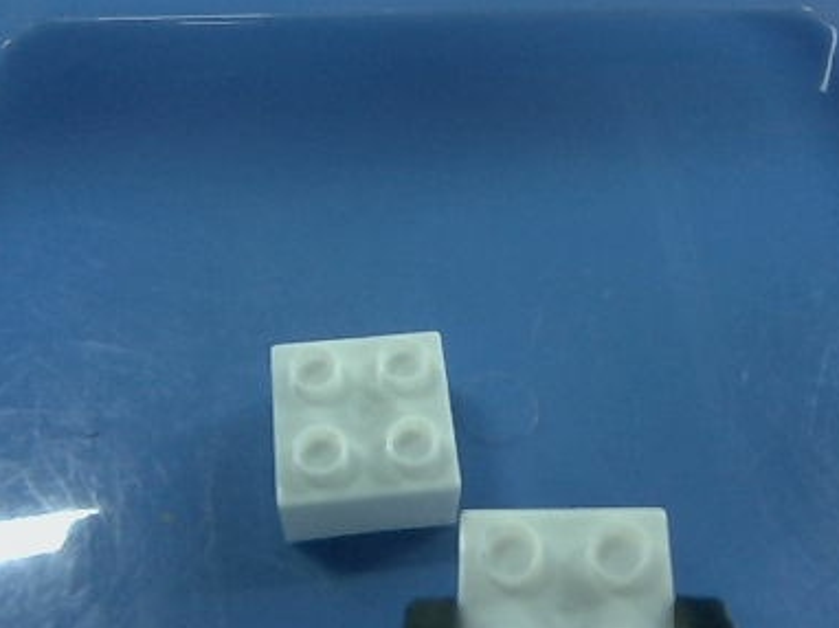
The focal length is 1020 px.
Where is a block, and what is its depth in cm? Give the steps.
Position in the image: (365, 438)
Edge pixels: (351, 338), (373, 530)
Apparent span = sqrt((373 - 351)^2 + (530 - 338)^2) = 193 px
Real span: about 3.5 cm
Distance = focal length * real span / apparent span = 1020 * 3.5 / 193 = 18.5 cm
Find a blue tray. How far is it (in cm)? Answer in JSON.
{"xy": [708, 146], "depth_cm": 25.1}
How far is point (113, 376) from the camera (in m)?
0.205
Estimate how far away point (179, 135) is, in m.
0.240
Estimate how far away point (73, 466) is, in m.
0.194
